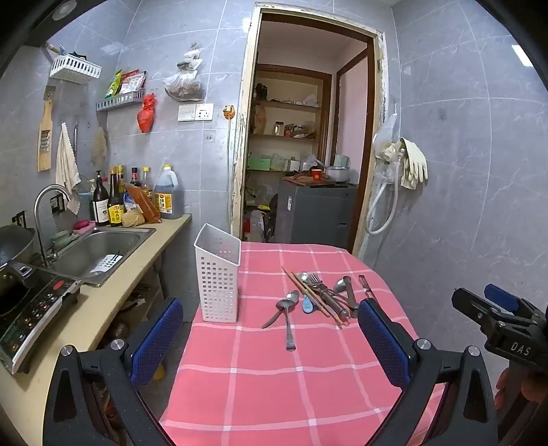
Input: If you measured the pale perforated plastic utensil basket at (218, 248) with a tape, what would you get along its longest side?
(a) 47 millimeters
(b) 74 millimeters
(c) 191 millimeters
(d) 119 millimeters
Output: (c) 191 millimeters
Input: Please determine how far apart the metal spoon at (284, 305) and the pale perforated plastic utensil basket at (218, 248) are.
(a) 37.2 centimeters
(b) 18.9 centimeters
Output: (b) 18.9 centimeters
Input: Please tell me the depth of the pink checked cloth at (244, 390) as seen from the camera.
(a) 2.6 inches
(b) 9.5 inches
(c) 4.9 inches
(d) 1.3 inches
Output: (b) 9.5 inches
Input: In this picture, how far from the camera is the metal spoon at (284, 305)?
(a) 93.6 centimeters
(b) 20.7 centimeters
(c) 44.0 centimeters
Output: (c) 44.0 centimeters
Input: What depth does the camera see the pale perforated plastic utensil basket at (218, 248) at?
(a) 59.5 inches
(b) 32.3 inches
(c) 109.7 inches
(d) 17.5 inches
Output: (d) 17.5 inches
